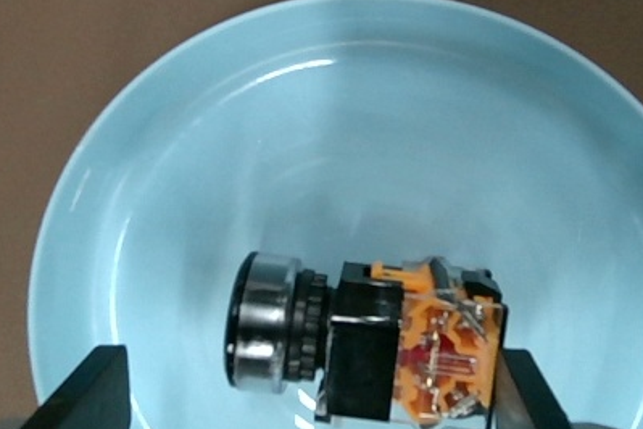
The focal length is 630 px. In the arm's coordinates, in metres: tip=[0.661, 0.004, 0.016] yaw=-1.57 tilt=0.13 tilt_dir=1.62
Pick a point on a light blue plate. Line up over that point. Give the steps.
Light blue plate: at (331, 131)
Spot straight below the gripper: (312, 383)
Gap right in the picture: about 0.006 m
Gap up in the picture: about 0.066 m
Picture right, in the arm's axes = (cos(yaw), sin(yaw)) = (cos(-1.57), sin(-1.57)) = (0.001, -1.000)
Picture up, in the arm's axes = (-sin(yaw), cos(yaw)) = (1.000, 0.001)
Move = gap right * picture right + gap up * picture up = 0.006 * (0.001, -1.000) + 0.066 * (1.000, 0.001) = (0.066, -0.006) m
Goal = tip + move = (0.661, 0.004) + (0.066, -0.006) = (0.727, -0.002) m
Length of the move = sqrt(0.066^2 + (-0.006)^2) = 0.066 m
Lined up before the move (within 0.02 m)? 0.066 >= 0.02, so no
